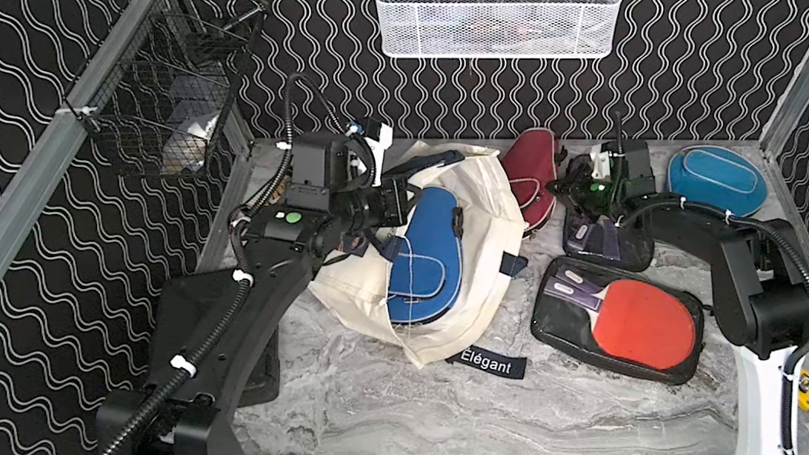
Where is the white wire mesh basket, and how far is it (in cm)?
(495, 10), 129.8 cm
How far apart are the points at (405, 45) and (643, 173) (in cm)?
43.8
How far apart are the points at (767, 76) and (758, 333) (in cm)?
73.8
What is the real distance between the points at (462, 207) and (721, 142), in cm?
64.4
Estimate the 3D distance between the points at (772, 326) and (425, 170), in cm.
48.7
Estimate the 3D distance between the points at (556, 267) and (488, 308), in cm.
15.8
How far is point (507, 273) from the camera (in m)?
0.922
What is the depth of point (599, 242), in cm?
104.9
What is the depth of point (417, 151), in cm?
105.3
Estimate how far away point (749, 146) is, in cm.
123.6
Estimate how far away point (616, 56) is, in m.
1.105
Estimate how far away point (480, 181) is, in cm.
94.7
